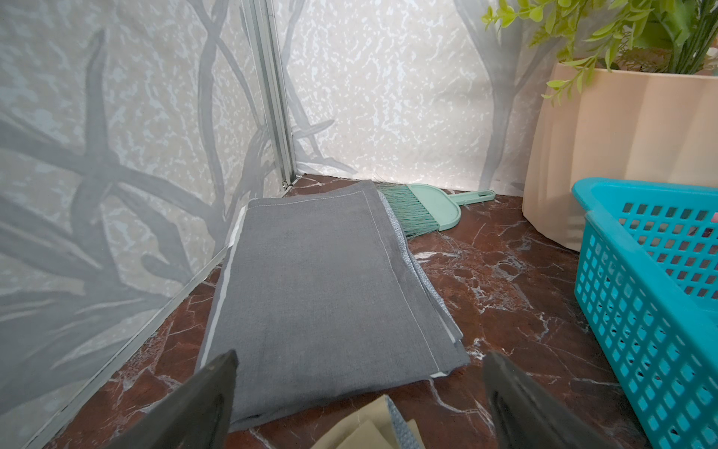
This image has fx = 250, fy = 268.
Prompt: In the approach direction, what's the distance between the fingertips and the turquoise basket at pixel (647, 286) in centimetres? A rough figure will do. Answer in JSON.
Response: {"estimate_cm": 5}

Prompt: What's the along-axis gap between the gripper tips and the grey woven cloth at pixel (330, 318) in centimetres? A rough figure will do. Answer in JSON.
Response: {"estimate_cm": 10}

Prompt: Relative to the gripper, is the turquoise basket at pixel (647, 286) on the left? Answer in JSON.
Response: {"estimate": false}

